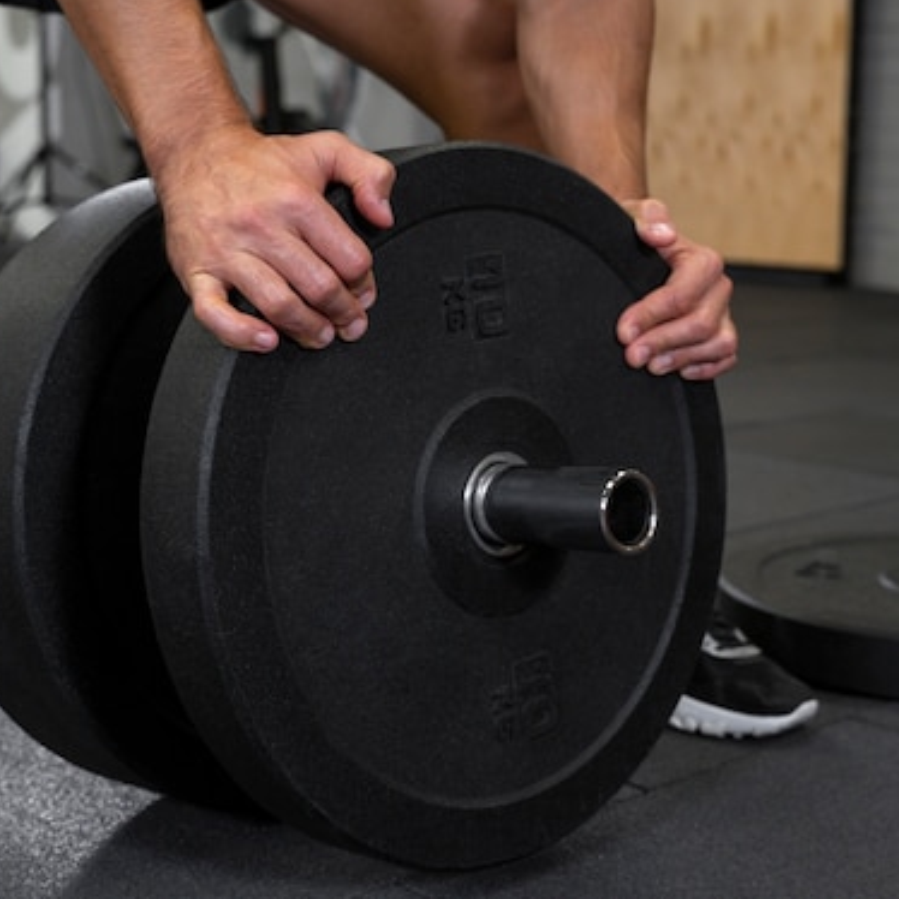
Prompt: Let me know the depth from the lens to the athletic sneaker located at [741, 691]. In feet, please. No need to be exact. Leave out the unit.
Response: 6

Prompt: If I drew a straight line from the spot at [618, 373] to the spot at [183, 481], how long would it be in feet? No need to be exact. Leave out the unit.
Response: 1

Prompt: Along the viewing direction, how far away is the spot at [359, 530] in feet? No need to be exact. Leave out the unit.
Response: 5

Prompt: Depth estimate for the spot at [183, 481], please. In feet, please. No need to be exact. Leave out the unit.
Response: 5

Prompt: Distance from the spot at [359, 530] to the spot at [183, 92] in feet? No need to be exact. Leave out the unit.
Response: 1

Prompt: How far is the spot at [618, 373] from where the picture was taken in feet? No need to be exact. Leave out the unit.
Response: 5

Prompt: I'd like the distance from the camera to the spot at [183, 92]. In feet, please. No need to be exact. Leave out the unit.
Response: 5

